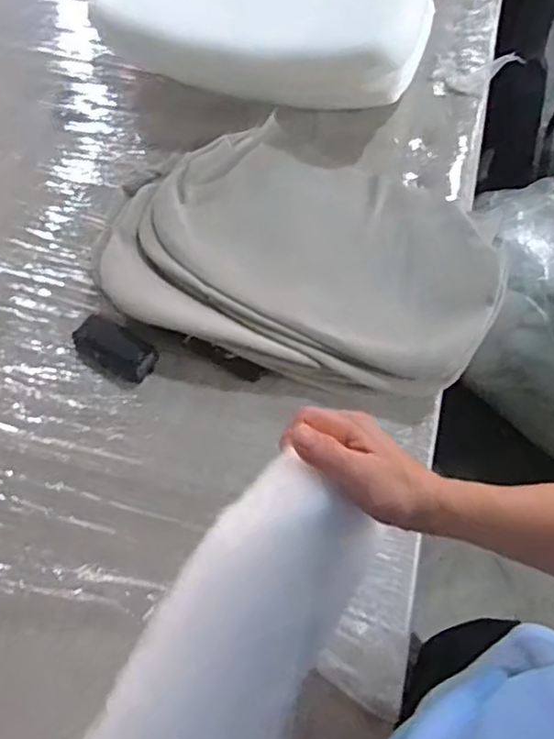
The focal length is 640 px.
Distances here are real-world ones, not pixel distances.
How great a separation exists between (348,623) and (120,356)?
1.346 ft

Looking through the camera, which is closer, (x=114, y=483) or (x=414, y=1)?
(x=114, y=483)

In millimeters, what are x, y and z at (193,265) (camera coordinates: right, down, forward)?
(-103, -131, 802)

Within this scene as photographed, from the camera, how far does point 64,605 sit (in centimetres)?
70.5

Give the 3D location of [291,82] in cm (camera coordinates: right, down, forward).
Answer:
(1.9, -37.0, 80.8)

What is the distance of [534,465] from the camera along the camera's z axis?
1384mm

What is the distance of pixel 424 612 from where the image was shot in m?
1.337

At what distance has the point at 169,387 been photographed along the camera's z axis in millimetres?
797

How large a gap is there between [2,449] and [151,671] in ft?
1.428

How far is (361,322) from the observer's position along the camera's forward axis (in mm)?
773

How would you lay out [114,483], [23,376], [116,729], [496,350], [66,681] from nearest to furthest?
1. [116,729]
2. [66,681]
3. [114,483]
4. [23,376]
5. [496,350]

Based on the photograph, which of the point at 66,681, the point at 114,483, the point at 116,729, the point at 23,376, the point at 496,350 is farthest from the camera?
the point at 496,350

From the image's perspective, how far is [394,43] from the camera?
0.887 m

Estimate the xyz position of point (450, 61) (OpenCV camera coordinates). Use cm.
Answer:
(26.5, -47.0, 94.2)

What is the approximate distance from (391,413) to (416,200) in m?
0.282

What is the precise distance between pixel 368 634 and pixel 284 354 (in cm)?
31.9

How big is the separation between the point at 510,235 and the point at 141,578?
0.969 meters

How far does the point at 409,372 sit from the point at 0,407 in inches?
19.66

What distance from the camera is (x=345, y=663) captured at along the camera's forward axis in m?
0.653

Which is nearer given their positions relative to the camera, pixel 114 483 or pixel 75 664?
pixel 75 664

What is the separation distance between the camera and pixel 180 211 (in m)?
0.829

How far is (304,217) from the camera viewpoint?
0.830 metres

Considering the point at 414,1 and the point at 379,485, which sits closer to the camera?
the point at 379,485
